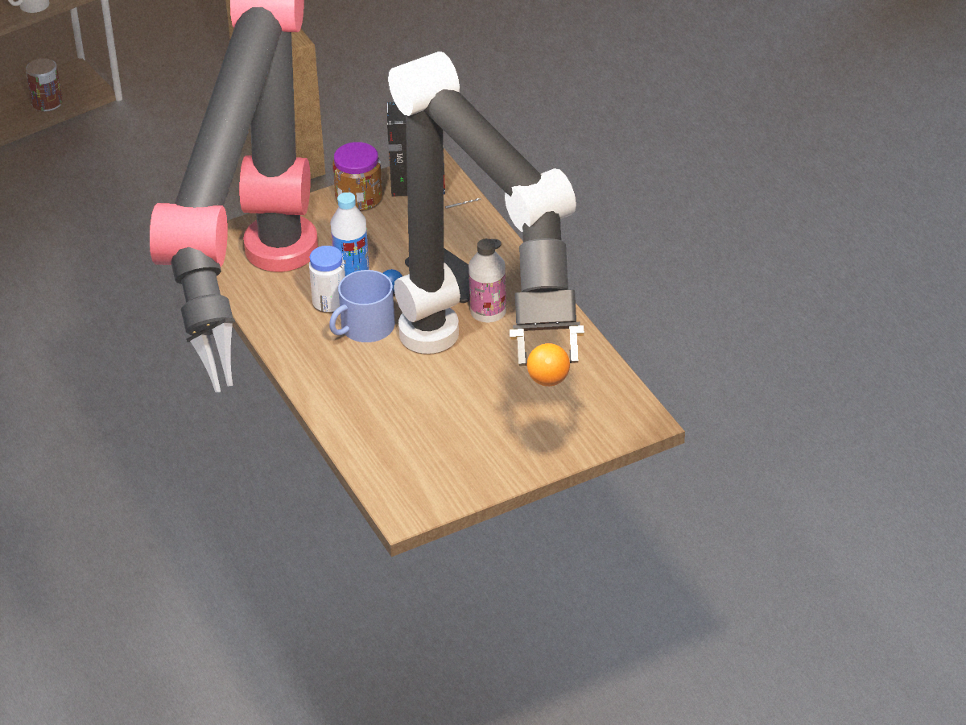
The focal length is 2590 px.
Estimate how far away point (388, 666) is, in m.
4.916
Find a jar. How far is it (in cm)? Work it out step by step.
Location: (326, 277)
Opposite edges: (327, 246), (327, 311)
Size in the image = 311 − 246 = 65 px
Physical size ≈ 11.4 cm
Depth = focal length × physical size / size in the image = 2590 × 11.4 / 65 = 454.2 cm
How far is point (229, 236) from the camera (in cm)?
461.6
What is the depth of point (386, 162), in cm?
608.0
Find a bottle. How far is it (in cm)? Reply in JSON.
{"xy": [487, 283], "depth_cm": 436.7}
